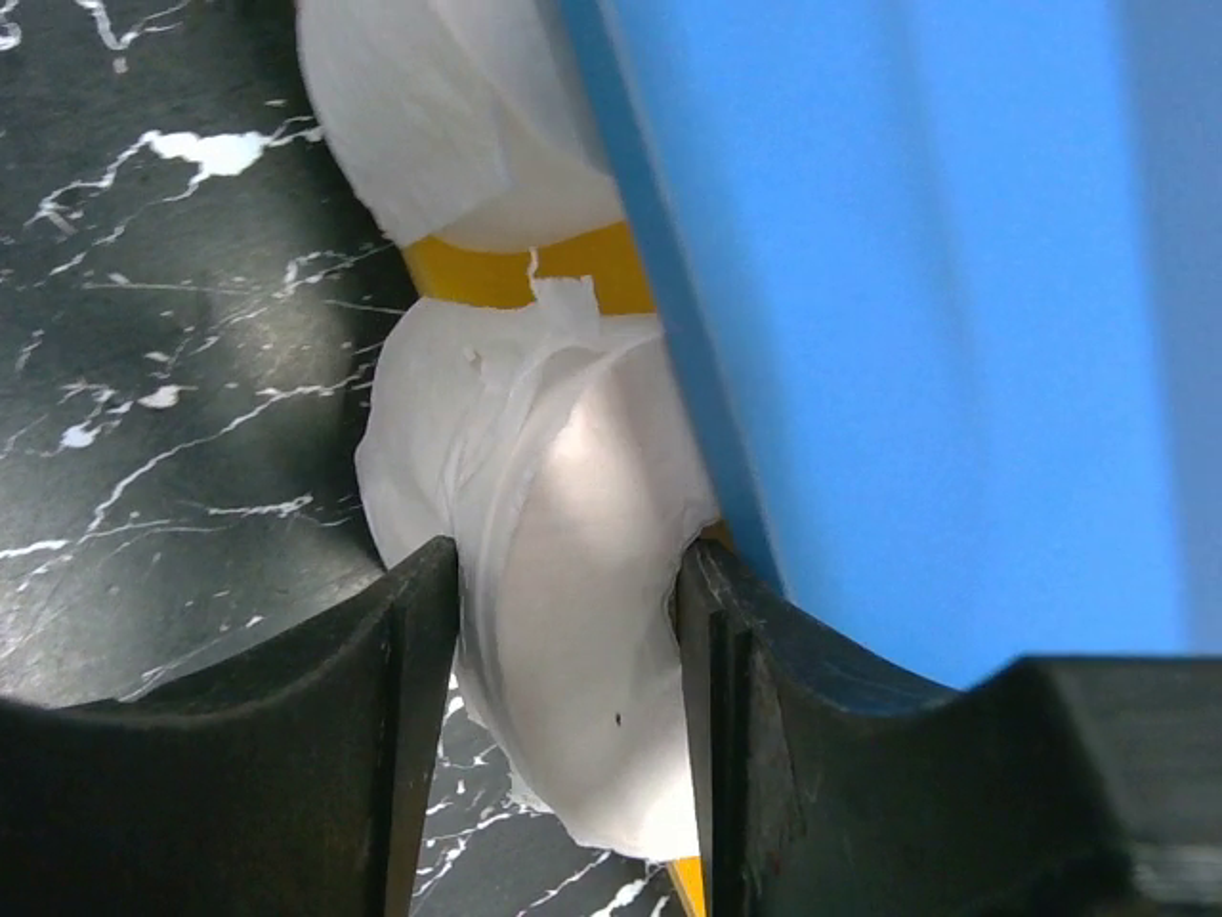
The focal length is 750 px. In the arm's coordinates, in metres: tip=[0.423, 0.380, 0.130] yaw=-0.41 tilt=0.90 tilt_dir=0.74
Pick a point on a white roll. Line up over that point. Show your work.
White roll: at (554, 480)
Spot straight below the gripper: (571, 550)
Gap right in the picture ≈ -0.013 m
Gap up in the picture ≈ 0.016 m
Picture right, in the arm's axes = (cos(yaw), sin(yaw)) = (cos(-0.41), sin(-0.41)) = (0.917, -0.399)
Picture up, in the arm's axes = (-sin(yaw), cos(yaw)) = (0.399, 0.917)
Move = gap right × picture right + gap up × picture up = -0.013 × (0.917, -0.399) + 0.016 × (0.399, 0.917) = (-0.006, 0.020) m
New position = tip + move = (0.423, 0.380) + (-0.006, 0.020) = (0.417, 0.400) m
Distance to move = √((-0.006)² + 0.020²) = 0.021 m
Lined up already (within 0.02 m)? 0.021 ≥ 0.02, so no
